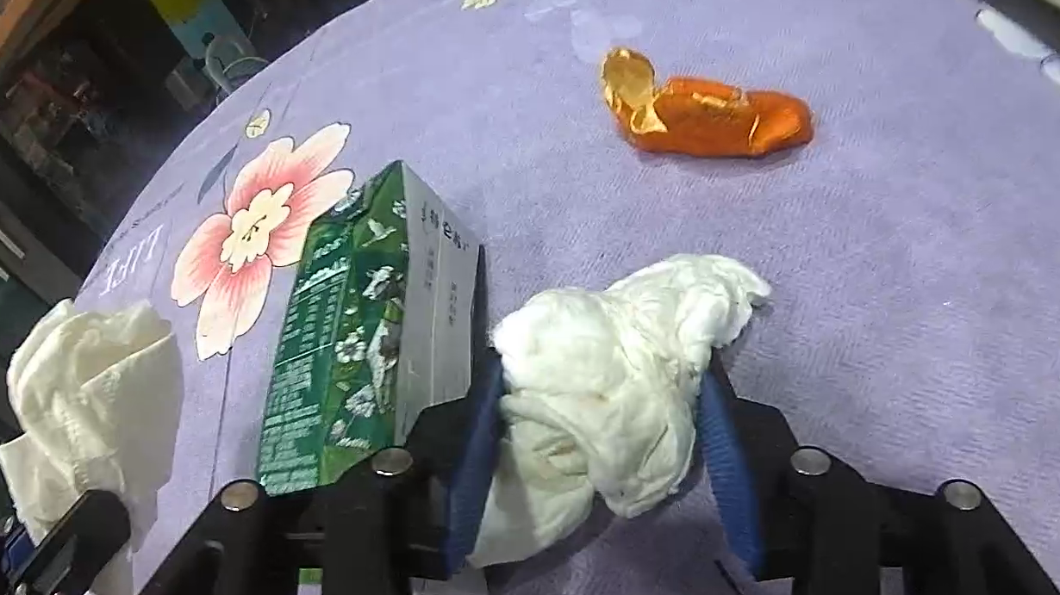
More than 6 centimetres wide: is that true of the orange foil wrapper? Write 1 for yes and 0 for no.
0
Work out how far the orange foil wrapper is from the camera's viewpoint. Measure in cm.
16.2 centimetres.
